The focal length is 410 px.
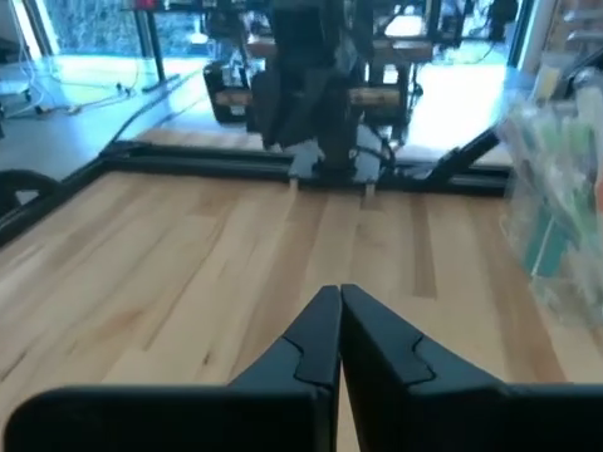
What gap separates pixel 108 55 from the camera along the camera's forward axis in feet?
15.13

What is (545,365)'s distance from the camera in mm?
318

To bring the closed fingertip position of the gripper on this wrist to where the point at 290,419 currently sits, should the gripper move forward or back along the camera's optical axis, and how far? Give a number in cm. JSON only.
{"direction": "back", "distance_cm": 7.4}

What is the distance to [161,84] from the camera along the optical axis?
13.930 ft

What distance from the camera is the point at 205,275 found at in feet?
1.39

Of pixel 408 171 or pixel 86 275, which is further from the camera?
pixel 408 171

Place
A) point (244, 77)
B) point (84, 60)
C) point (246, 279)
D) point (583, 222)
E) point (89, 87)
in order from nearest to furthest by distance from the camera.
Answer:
point (583, 222)
point (244, 77)
point (246, 279)
point (89, 87)
point (84, 60)

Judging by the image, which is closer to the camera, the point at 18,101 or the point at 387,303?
the point at 387,303

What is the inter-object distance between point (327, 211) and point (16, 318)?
0.35 meters

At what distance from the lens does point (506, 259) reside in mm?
436

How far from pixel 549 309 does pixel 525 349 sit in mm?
62

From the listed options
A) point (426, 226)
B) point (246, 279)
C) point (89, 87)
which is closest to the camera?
point (246, 279)

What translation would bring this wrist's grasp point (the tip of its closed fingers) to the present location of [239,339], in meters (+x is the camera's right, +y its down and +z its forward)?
(-0.065, 0.078, 0.241)

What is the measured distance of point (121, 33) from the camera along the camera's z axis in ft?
14.65

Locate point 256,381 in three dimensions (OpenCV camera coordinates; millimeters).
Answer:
(-6, 22, 58)

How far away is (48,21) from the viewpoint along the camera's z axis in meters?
4.49

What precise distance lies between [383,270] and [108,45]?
513.2 cm

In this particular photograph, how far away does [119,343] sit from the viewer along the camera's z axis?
0.35 metres

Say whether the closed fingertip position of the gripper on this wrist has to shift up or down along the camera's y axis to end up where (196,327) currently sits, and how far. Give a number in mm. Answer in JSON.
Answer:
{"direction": "down", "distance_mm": 71}

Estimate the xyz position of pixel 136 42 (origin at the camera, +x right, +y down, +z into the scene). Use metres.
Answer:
(-1.824, -2.033, 4.496)

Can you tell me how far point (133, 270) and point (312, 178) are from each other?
0.26m

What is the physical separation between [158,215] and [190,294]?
0.17 m

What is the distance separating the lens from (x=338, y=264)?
43.6 cm

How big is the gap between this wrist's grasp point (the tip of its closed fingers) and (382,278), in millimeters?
315

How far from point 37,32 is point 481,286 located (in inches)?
217.88

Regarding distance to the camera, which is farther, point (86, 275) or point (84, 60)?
point (84, 60)

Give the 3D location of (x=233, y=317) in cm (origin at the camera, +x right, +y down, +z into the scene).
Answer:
(-6.3, 8.4, 37.4)
